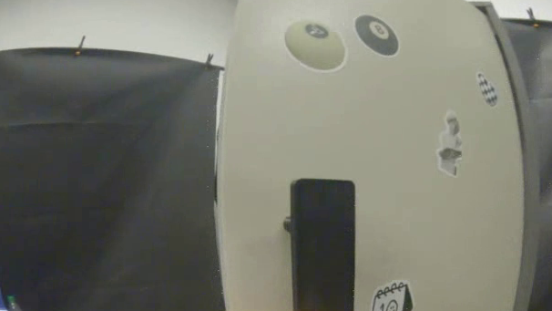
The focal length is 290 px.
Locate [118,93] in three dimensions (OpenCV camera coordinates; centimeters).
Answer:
(-70.6, -35.7, 115.0)

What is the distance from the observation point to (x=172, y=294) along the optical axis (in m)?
1.067

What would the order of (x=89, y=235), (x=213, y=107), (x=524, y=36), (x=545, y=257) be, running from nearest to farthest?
(x=545, y=257) → (x=524, y=36) → (x=89, y=235) → (x=213, y=107)

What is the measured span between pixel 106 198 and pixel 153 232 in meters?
0.263

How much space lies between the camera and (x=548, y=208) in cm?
56.8

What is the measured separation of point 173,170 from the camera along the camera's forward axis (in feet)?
4.015

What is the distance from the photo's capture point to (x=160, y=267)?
1078mm

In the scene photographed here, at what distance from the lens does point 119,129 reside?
1129 mm

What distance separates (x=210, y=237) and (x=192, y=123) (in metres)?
0.597

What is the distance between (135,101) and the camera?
1189 mm

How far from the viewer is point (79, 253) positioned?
36.28 inches

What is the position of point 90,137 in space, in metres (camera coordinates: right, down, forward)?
(-0.782, -0.139, 1.051)

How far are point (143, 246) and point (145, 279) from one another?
0.518 ft

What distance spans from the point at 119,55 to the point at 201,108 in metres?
0.555

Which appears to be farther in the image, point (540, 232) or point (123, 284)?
point (123, 284)

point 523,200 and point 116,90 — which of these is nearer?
point 523,200

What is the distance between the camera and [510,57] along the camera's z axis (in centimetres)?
30.8
